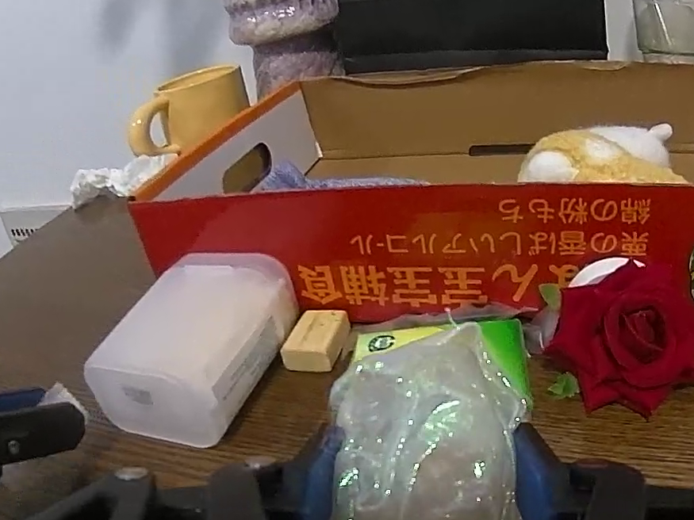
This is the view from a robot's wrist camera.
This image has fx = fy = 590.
### In this photo, which edge of the plush toy faces toward the tan block located at x=313, y=339: right or left?
Left

### If you covered the half of the photo that does show the plush toy, which half would stay visible, left or right?
Left

### Turn this picture through a half turn: is the red cardboard box located at x=488, y=232 then on the left or right of it?
Left

